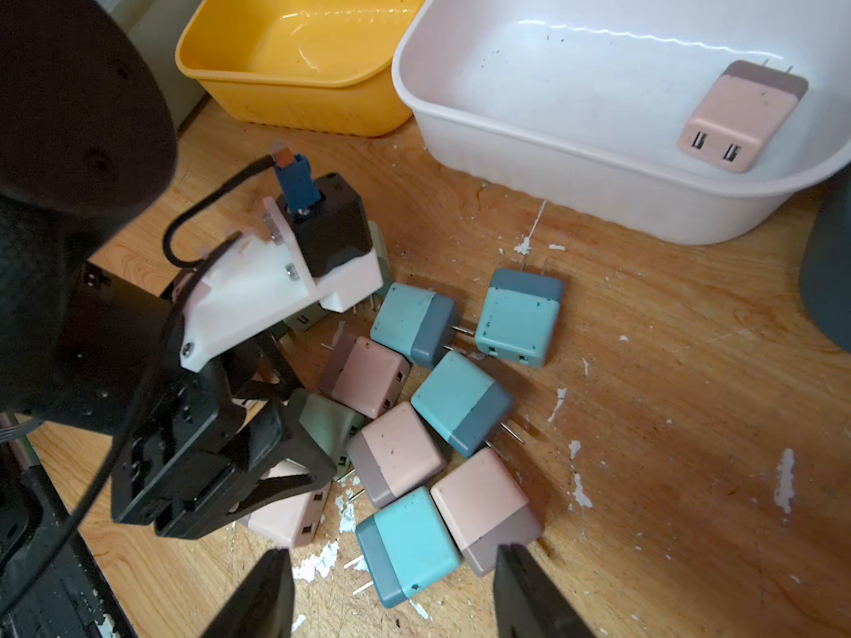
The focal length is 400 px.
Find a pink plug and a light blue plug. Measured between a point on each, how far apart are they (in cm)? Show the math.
Pink plug: at (482, 511), depth ≈ 19.9 cm
Light blue plug: at (412, 543), depth ≈ 20.4 cm
Gap across the image ≈ 3.9 cm
Depth gap = 20.4 − 19.9 = 0.5 cm
Straight-line distance = √(gap across the image² + depth gap²) = √(3.9² + 0.5²) = 3.9 cm
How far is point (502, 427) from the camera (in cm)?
22.6
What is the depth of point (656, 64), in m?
0.277
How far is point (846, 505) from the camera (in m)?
0.178
